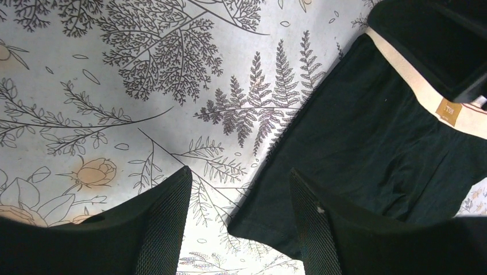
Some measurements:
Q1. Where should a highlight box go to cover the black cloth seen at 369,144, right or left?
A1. right

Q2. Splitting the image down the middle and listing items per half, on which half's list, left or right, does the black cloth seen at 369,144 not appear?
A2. left

